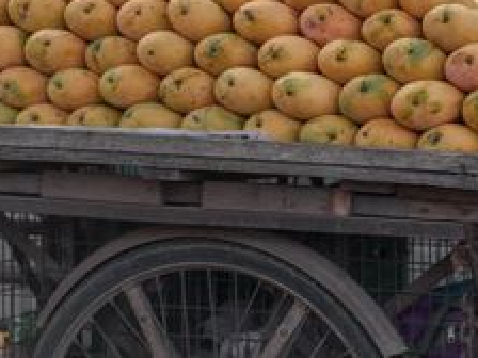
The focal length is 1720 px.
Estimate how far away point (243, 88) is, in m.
4.02
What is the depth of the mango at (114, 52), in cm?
420.7
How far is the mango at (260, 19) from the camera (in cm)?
409.0
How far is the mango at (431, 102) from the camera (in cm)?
384.4
